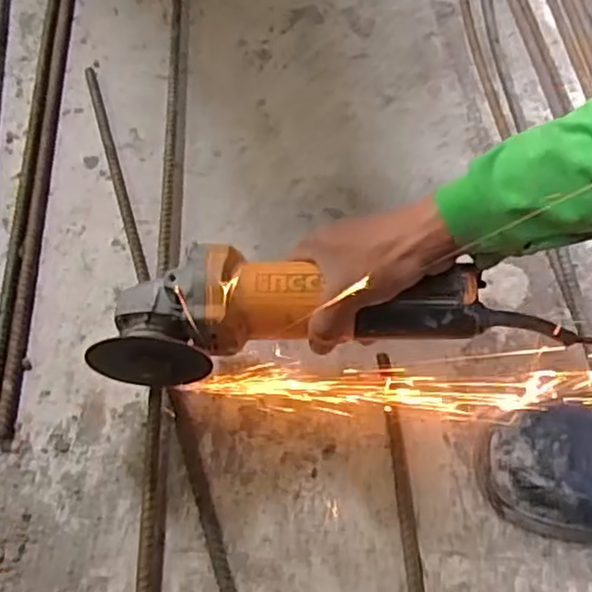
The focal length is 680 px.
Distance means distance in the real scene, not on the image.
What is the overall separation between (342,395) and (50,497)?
0.231 m

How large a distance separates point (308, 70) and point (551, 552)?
20.92 inches

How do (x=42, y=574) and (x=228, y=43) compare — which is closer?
(x=42, y=574)

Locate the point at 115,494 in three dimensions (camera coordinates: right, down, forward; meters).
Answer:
(-0.133, 0.146, 0.494)

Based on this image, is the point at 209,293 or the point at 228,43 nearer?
the point at 209,293

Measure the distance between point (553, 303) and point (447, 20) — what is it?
1.284ft

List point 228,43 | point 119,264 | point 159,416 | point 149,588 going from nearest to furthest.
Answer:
point 149,588 < point 159,416 < point 119,264 < point 228,43

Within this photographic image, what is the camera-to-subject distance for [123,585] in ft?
1.513

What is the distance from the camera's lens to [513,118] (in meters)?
0.734

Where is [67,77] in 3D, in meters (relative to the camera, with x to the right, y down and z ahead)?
(-0.242, -0.230, 0.724)

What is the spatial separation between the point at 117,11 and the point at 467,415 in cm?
59.7

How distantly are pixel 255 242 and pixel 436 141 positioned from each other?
231 mm

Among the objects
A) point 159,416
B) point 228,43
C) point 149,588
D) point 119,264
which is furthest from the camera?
point 228,43

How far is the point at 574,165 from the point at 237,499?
1.047ft

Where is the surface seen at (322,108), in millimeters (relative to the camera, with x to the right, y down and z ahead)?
(27, -197, 734)

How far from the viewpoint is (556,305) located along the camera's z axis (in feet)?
2.040

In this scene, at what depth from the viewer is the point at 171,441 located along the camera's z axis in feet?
1.696

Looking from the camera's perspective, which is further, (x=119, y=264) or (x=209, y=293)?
(x=119, y=264)

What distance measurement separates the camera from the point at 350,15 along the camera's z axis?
0.811 meters

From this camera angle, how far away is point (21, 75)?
2.345 ft

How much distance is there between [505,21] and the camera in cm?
83.6

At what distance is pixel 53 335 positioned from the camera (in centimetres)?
55.5

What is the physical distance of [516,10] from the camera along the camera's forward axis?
0.847 m
